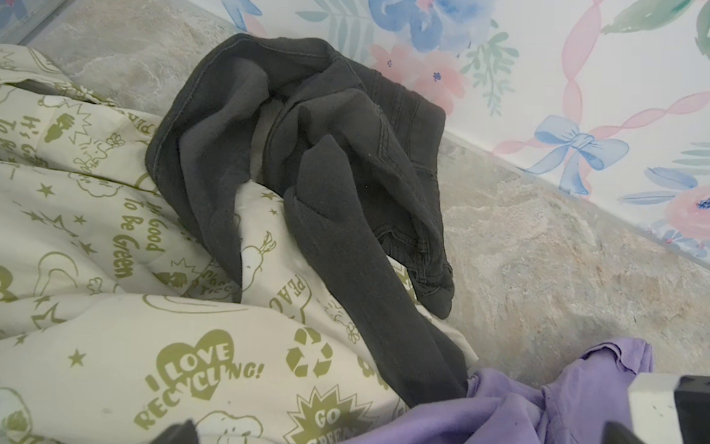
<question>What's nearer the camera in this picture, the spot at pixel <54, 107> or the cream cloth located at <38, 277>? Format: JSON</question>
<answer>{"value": "cream cloth located at <38, 277>"}</answer>
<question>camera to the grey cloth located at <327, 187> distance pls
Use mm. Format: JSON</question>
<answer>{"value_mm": 319}</answer>
